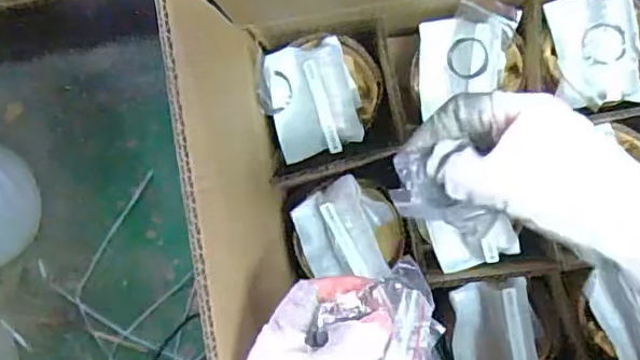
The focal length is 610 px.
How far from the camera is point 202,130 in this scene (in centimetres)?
32.4

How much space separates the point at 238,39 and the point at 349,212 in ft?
0.555

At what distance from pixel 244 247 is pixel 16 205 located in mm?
1036

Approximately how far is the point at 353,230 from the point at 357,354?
212 mm

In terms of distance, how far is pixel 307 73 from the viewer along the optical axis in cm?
50.0

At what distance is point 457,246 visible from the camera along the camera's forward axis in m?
0.530

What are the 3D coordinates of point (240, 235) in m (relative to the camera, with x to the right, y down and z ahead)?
(-0.049, 0.034, 0.378)

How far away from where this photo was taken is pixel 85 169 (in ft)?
4.286

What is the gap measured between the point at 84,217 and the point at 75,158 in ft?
0.424

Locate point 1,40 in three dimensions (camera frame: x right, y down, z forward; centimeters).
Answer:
(-60.8, -26.7, 116.0)

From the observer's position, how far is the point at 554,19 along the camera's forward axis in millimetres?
491

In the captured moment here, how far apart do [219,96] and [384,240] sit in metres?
0.215

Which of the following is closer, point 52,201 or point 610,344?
point 610,344

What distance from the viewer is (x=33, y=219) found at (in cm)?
127.4

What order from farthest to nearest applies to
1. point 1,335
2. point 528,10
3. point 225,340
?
point 1,335 → point 528,10 → point 225,340

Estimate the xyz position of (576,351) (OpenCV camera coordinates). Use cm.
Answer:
(21.3, 14.2, 50.2)

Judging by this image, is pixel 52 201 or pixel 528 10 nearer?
pixel 528 10

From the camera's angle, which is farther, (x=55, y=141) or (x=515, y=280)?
(x=55, y=141)

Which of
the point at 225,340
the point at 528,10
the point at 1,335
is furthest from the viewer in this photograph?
the point at 1,335

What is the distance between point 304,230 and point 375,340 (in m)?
0.217

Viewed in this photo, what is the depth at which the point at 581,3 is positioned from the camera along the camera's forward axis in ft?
1.600

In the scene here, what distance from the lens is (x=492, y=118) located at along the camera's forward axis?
311mm

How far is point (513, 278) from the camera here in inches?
20.00
